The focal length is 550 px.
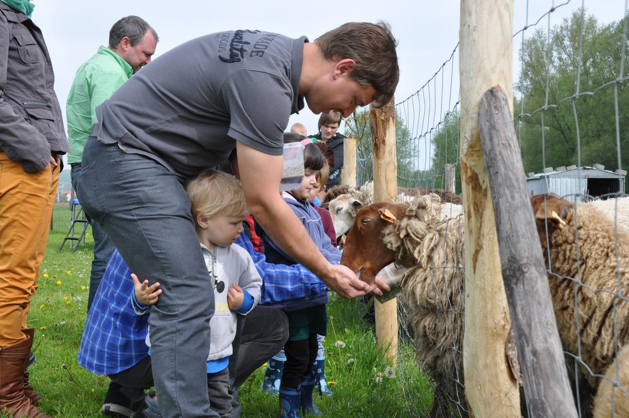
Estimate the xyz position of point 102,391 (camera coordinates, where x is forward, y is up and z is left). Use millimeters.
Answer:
(3499, -1149, 1335)

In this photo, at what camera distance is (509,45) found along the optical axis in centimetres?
173

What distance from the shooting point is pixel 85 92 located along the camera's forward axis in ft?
13.4

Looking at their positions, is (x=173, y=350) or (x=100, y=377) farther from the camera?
(x=100, y=377)

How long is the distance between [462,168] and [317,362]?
7.23 ft

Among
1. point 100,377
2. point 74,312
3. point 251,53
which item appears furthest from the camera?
point 74,312

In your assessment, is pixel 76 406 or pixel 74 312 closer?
pixel 76 406

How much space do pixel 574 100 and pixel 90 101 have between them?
3532 millimetres

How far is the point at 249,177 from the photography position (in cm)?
201

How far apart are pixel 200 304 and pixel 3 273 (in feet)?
5.01

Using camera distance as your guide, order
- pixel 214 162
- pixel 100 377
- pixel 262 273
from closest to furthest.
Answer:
pixel 214 162, pixel 262 273, pixel 100 377

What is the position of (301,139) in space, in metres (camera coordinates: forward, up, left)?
(3.02, 0.38, 0.07)

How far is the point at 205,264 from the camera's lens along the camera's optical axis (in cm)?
219

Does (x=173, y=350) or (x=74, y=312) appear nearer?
(x=173, y=350)

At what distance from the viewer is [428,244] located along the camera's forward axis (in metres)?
3.27

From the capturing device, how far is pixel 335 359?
4.29 metres

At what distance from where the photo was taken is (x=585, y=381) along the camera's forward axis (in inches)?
100

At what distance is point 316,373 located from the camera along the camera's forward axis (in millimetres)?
3682

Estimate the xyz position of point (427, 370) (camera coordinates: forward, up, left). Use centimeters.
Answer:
(317, -93, -65)

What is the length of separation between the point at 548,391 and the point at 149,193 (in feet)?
4.90

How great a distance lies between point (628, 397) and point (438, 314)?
1.56 meters

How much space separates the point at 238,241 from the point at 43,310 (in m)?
3.64

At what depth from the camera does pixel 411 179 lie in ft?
12.6
